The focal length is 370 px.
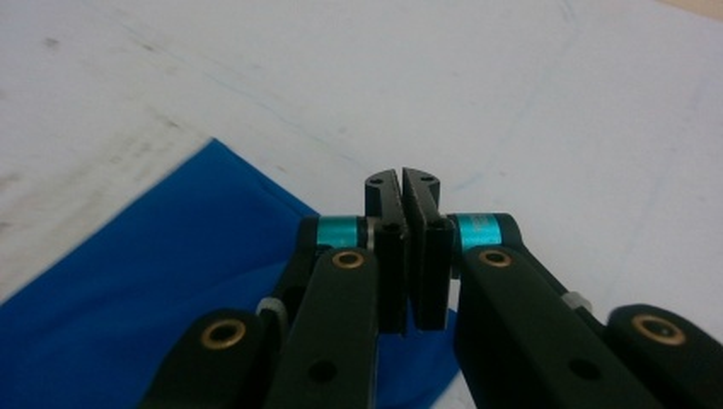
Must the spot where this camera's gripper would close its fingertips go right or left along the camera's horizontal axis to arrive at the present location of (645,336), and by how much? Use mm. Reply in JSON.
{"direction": "right", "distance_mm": 34}

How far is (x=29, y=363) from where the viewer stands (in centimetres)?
15.9

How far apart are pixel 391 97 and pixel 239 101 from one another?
0.09 metres

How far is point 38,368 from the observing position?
158mm

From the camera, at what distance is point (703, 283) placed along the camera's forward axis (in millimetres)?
155

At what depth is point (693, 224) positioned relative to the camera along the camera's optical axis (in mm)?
167

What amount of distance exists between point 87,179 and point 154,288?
0.08 metres

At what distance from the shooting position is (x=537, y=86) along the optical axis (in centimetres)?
20.8

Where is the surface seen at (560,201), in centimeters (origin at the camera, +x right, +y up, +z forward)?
(9.5, 0.1, 17.6)

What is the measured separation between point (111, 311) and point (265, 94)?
0.14 metres

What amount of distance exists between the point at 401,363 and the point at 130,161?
180mm

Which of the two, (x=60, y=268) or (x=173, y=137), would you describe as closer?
(x=60, y=268)

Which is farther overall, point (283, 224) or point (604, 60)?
point (604, 60)

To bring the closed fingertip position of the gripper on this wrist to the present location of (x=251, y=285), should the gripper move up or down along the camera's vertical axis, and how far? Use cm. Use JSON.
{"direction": "down", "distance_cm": 2.9}

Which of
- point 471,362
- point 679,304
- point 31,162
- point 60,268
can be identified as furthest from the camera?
point 31,162

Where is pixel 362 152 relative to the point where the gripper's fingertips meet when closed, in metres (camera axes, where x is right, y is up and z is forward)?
(-0.008, 0.034, 0.085)

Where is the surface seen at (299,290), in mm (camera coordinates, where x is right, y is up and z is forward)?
(-13, -18, 77)

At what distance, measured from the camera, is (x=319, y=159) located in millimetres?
197

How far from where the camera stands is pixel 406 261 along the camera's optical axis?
0.09m

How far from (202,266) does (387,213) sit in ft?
0.38

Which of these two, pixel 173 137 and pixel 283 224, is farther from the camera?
pixel 173 137

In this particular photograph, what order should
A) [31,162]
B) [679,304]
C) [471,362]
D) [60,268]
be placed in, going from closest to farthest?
[471,362] → [679,304] → [60,268] → [31,162]

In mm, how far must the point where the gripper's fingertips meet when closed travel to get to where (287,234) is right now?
74

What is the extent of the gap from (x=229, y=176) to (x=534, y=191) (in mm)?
153

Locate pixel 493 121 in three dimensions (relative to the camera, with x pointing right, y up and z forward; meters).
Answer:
(0.072, 0.044, 0.200)

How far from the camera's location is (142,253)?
0.580ft

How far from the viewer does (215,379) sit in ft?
0.16
